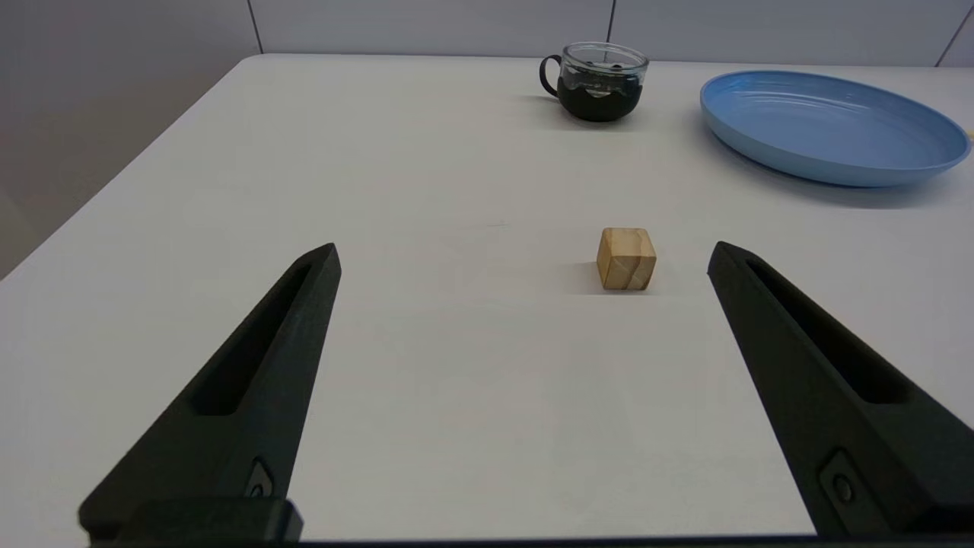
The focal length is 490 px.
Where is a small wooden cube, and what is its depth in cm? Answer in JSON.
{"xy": [626, 259], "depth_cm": 26.2}
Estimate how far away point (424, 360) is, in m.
0.235
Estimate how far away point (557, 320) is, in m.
0.256
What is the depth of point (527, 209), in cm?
33.3
